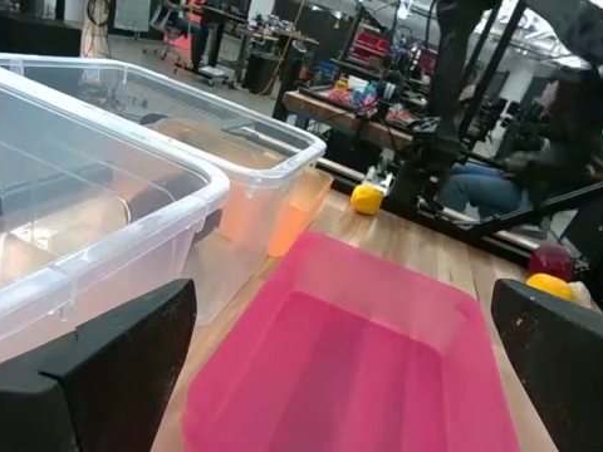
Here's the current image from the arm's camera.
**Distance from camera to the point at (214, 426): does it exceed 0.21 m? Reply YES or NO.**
YES

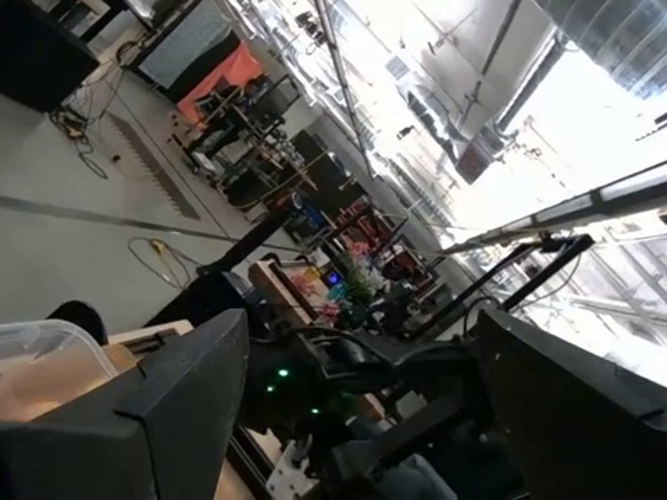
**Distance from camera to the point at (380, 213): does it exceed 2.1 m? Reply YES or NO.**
YES

